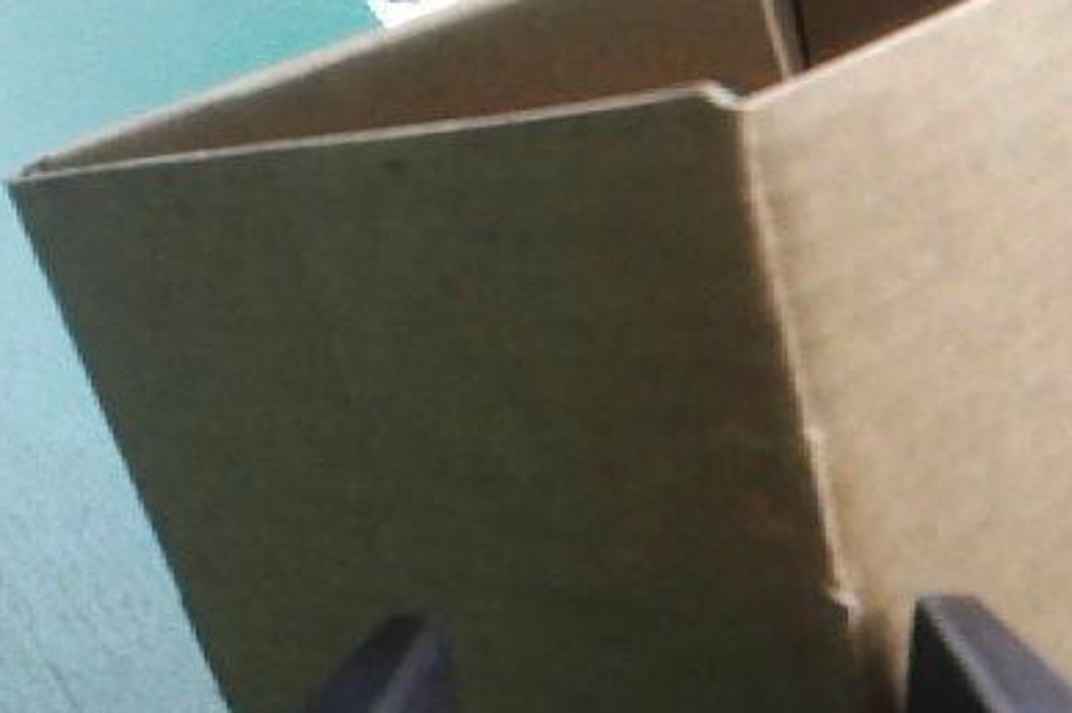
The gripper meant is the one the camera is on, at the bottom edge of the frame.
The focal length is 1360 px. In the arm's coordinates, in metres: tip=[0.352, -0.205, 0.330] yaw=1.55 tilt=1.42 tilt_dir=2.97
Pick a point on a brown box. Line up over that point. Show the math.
Brown box: pixel (623, 305)
Where the gripper would land: (683, 705)
Offset right in the picture: about -0.025 m
Offset up in the picture: about 0.014 m
Picture right, in the arm's axes = (cos(yaw), sin(yaw)) = (cos(1.55), sin(1.55)) = (0.021, 1.000)
Picture up, in the arm's axes = (-sin(yaw), cos(yaw)) = (-1.000, 0.021)
Move = offset right * picture right + offset up * picture up = -0.025 * (0.021, 1.000) + 0.014 * (-1.000, 0.021) = (-0.015, -0.025) m
New position = tip + move = (0.352, -0.205) + (-0.015, -0.025) = (0.337, -0.230) m
Length of the move = sqrt((-0.015)^2 + (-0.025)^2) = 0.029 m
Lined up to begin with (within 0.02 m)? 0.029 >= 0.02, so no
